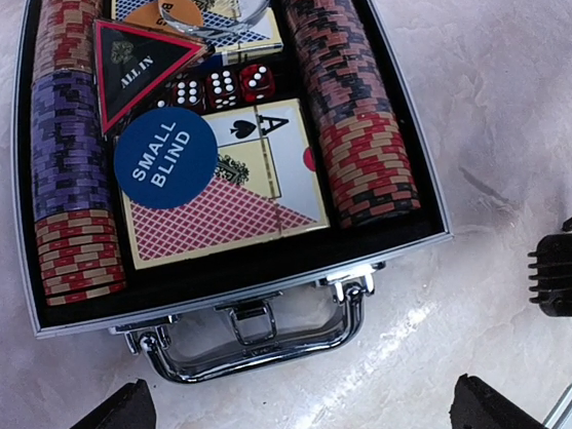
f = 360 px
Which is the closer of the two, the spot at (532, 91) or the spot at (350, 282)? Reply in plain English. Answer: Comparing the spot at (532, 91) and the spot at (350, 282), the smaller distance from the camera belongs to the spot at (350, 282).
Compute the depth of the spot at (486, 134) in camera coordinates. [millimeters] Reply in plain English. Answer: The scene depth at the spot at (486, 134) is 211 mm.
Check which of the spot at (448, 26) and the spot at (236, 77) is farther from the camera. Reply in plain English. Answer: Of the spot at (448, 26) and the spot at (236, 77), the one farther from the camera is the spot at (448, 26).
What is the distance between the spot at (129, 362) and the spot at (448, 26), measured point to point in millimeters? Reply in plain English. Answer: Measured in 3D, the distance from the spot at (129, 362) to the spot at (448, 26) is 299 mm.
